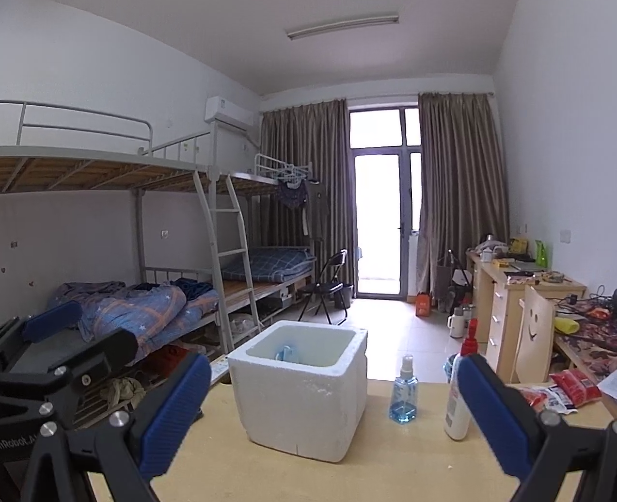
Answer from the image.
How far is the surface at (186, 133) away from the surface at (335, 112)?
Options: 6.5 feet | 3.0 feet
6.5 feet
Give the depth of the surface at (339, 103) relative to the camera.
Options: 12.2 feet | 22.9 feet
12.2 feet
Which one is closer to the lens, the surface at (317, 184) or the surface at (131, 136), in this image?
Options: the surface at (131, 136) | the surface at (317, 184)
the surface at (131, 136)
